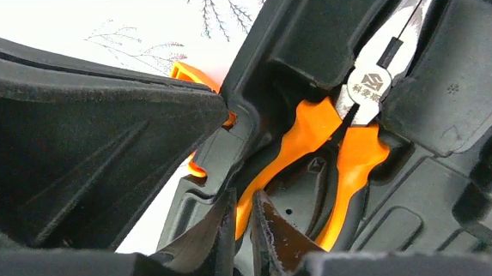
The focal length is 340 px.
<question>is it lined up with the pliers at 383,62 within 50 millimetres or not
(yes/no)</question>
<answer>no</answer>
<question>How much farther forward along the tool axis is the pliers at 383,62 than the fingertips? Answer in mm. Roughly is fine. Tell me briefly.</question>
<answer>About 19 millimetres.</answer>
